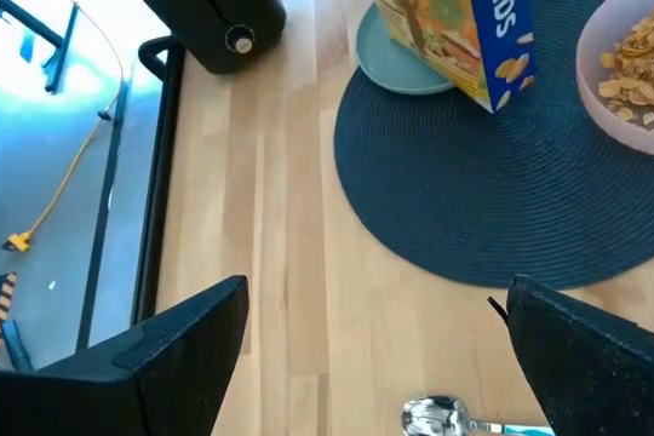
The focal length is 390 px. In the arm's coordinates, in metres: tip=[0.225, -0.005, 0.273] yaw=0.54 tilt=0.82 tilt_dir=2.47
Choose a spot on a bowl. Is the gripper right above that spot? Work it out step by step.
Bowl: at (602, 32)
Going straight down, the gripper lands at: (460, 358)
Offset right in the image ≈ 0.164 m
Offset up in the image ≈ 0.269 m
Image right, in the arm's axes = (cos(yaw), sin(yaw)) = (cos(0.54), sin(0.54)) = (0.858, 0.514)
Image up, in the arm's axes = (-sin(yaw), cos(yaw)) = (-0.514, 0.858)
Move = offset right × image right + offset up × image up = 0.164 × (0.858, 0.514) + 0.269 × (-0.514, 0.858) = (0.002, 0.315) m
Target = tip + move = (0.225, -0.005) + (0.002, 0.315) = (0.227, 0.310) m
Distance to move = √(0.002² + 0.315²) = 0.315 m
Lined up (within 0.02 m)? 0.315 ≥ 0.02, so no
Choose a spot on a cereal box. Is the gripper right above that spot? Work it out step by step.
Cereal box: at (470, 35)
Going straight down, the gripper lands at: (460, 358)
Offset right in the image ≈ 0.050 m
Offset up in the image ≈ 0.250 m
Image right, in the arm's axes = (cos(yaw), sin(yaw)) = (cos(0.54), sin(0.54)) = (0.858, 0.514)
Image up, in the arm's axes = (-sin(yaw), cos(yaw)) = (-0.514, 0.858)
Move = offset right × image right + offset up × image up = 0.050 × (0.858, 0.514) + 0.250 × (-0.514, 0.858) = (-0.086, 0.240) m
Target = tip + move = (0.225, -0.005) + (-0.086, 0.240) = (0.139, 0.235) m
Distance to move = √((-0.086)² + 0.240²) = 0.255 m
Lined up (within 0.02 m)? 0.255 ≥ 0.02, so no
